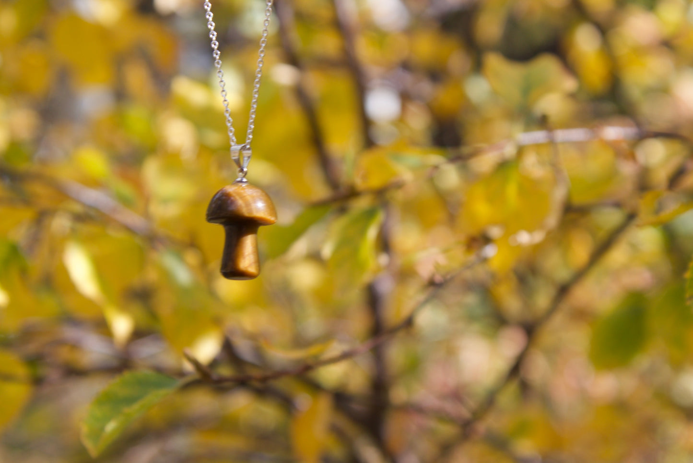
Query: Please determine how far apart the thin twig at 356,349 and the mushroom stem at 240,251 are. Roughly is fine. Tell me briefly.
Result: It's about 43 millimeters.
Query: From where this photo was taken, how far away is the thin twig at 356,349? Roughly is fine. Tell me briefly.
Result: Approximately 205 millimeters.
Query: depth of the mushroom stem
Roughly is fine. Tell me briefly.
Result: Depth: 183 millimeters.
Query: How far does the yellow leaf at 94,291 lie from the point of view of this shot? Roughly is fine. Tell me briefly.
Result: 227 millimeters or so.
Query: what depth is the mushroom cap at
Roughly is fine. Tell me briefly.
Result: About 178 millimeters from the camera.
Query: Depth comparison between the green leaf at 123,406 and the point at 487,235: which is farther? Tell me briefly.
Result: The more distant is the point at 487,235.
